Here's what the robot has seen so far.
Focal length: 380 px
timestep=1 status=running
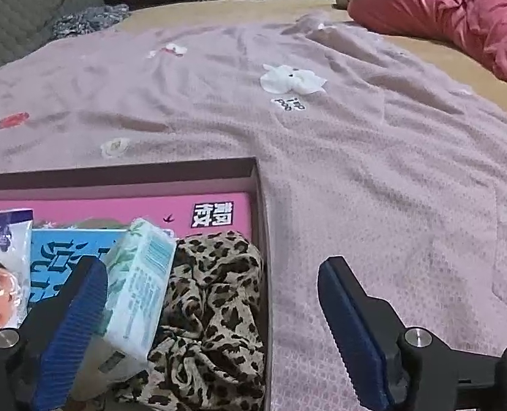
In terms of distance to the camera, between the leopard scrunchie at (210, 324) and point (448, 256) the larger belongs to point (448, 256).
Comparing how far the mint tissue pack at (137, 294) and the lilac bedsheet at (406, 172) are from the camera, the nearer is the mint tissue pack.
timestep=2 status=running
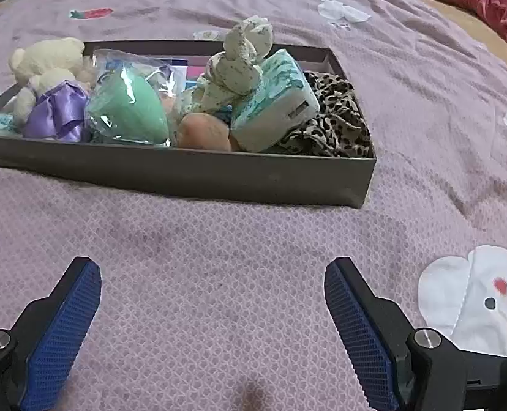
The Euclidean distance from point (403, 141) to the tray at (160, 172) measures 20.3 cm.
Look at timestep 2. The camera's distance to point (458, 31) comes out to 57.1 cm.
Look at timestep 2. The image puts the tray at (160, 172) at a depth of 22.7 cm.
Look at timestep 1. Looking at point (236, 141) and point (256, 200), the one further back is point (236, 141).
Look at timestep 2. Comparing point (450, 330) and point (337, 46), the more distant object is point (337, 46).
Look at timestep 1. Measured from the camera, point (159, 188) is 31.9 cm away.
